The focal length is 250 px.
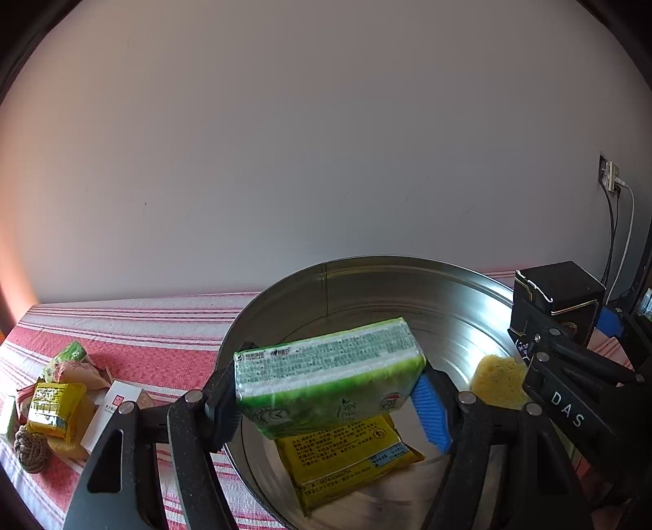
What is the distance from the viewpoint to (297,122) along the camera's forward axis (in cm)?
24.8

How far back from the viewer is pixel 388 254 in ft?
1.125

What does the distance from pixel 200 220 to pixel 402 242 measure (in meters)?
0.277

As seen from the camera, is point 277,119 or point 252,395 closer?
point 252,395

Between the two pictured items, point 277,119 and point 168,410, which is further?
point 277,119

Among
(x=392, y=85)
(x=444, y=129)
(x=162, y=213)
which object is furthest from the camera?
(x=162, y=213)

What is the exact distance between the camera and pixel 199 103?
21.8cm

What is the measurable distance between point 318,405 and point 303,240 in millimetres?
259

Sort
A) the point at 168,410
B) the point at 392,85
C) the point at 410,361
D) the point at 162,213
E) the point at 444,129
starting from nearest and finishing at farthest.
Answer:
1. the point at 168,410
2. the point at 410,361
3. the point at 392,85
4. the point at 444,129
5. the point at 162,213

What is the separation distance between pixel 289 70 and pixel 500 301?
0.342 meters

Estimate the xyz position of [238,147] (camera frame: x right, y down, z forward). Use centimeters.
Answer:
(-10.7, -15.8, 25.6)

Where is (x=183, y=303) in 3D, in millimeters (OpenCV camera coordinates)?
(-209, 33, 322)

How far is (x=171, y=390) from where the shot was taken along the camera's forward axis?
0.636ft

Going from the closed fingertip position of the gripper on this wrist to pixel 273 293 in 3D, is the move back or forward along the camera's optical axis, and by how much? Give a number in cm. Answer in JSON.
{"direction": "forward", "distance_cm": 10.3}

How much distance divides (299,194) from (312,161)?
1.74 inches

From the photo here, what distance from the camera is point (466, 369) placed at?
7.96 inches

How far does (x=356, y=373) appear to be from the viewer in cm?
8.5

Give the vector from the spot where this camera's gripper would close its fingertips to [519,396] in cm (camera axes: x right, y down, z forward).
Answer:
(15.0, 5.5, 0.7)

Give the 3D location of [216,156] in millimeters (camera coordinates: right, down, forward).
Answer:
(-135, -150, 258)

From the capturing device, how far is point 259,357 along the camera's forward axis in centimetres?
9.0

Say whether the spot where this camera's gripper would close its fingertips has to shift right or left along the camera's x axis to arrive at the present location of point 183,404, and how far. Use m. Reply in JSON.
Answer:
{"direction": "left", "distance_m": 0.048}

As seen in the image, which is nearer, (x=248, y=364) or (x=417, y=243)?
(x=248, y=364)

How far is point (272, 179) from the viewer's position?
0.920ft

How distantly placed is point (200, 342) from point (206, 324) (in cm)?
3.3

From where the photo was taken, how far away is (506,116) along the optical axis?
240mm

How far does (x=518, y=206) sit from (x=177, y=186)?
517 millimetres

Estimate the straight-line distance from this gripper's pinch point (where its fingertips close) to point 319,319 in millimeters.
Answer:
144
